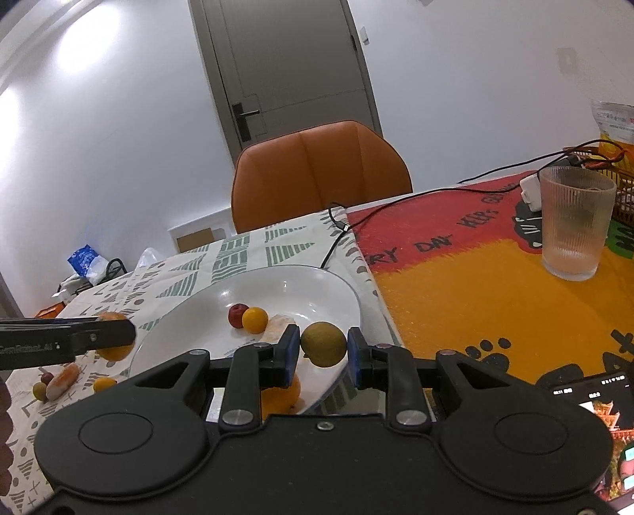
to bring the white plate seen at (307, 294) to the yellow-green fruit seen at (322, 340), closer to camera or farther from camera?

closer

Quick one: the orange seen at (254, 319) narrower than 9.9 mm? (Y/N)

N

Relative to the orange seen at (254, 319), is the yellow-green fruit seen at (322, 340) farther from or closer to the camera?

closer

